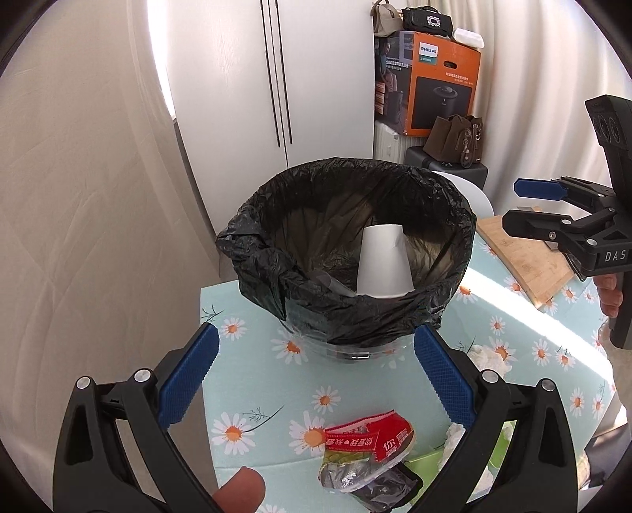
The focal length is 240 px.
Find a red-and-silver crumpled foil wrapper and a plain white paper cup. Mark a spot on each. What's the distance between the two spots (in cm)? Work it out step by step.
Red-and-silver crumpled foil wrapper: at (367, 446), depth ≈ 20.0 cm
Plain white paper cup: at (383, 264), depth ≈ 29.0 cm
Difference across the image ≈ 19.6 cm
Depth difference = 29.0 − 20.0 = 9.0 cm
Total distance = √(difference across the image² + depth difference²) = √(19.6² + 9.0²) = 21.6 cm
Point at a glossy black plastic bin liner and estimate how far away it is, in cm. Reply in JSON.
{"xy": [347, 315], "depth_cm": 16.7}
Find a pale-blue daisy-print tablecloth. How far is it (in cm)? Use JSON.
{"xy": [252, 394], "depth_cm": 28.0}
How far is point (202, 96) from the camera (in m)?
0.831
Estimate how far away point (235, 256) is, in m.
0.187
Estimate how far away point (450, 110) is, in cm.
89.6
